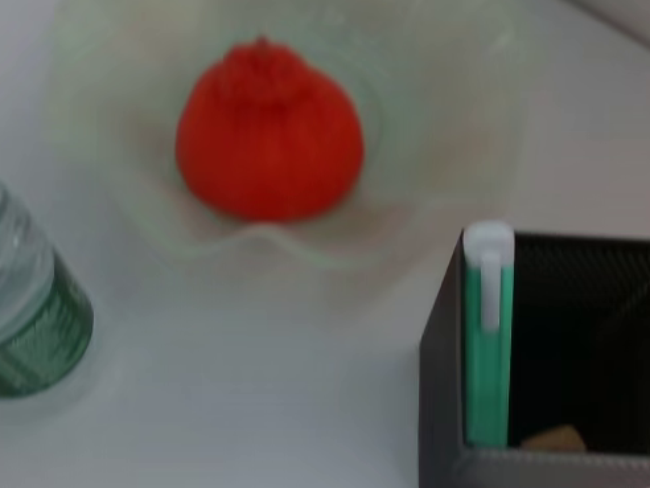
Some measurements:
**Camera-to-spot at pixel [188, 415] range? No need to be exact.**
About 0.33 metres

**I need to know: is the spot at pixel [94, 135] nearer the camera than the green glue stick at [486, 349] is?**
No

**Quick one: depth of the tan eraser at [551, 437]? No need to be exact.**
About 0.32 metres

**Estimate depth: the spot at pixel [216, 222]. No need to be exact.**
About 0.35 metres

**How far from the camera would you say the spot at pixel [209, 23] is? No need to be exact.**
About 0.42 metres

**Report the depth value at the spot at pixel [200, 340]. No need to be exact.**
About 0.35 metres

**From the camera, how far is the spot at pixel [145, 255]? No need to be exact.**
About 0.37 metres

